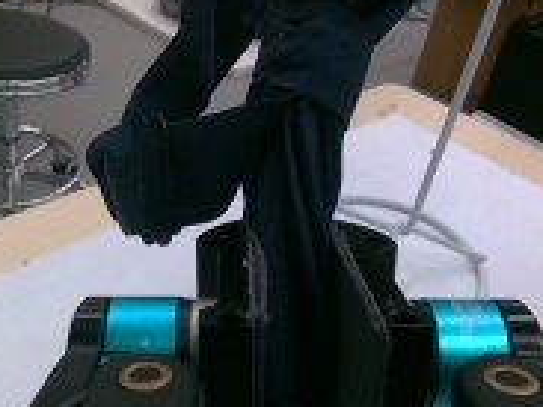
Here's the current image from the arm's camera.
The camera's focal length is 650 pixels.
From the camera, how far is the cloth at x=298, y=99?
Somewhere near 0.09 meters.
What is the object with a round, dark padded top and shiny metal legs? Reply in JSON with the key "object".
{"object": "stool"}
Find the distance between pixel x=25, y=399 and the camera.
Maybe 0.30 meters.
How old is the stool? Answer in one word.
Unknown
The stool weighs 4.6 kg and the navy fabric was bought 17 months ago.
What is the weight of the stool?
The stool weighs 4.6 kg.
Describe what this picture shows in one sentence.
A black gripper with bright blue parts is around a piece of dark navy fabric above a table with a white covering, with a stool in the background.
